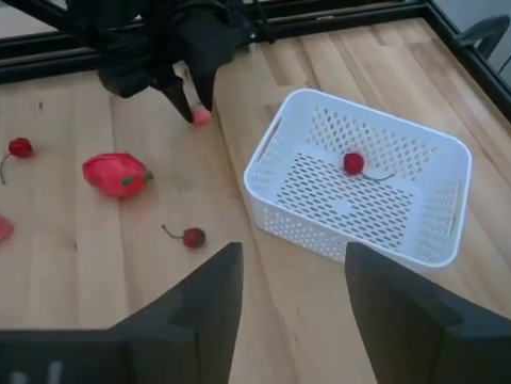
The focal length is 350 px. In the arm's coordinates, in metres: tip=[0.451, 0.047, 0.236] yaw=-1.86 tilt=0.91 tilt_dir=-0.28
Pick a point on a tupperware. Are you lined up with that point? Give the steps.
Tupperware: pixel (356, 182)
Where the gripper would land if it went straight down: (282, 354)
Offset right in the image ≈ 0.090 m
Offset up in the image ≈ 0.185 m
Image right, in the arm's axes = (cos(yaw), sin(yaw)) = (cos(-1.86), sin(-1.86)) = (-0.285, -0.958)
Image up, in the arm's axes = (-sin(yaw), cos(yaw)) = (0.958, -0.285)
Move = offset right × image right + offset up × image up = 0.090 × (-0.285, -0.958) + 0.185 × (0.958, -0.285) = (0.152, -0.139) m
Target = tip + move = (0.451, 0.047) + (0.152, -0.139) = (0.603, -0.092) m
Length of the move = √(0.152² + (-0.139)²) = 0.206 m
Lined up (within 0.02 m)? 0.206 ≥ 0.02, so no
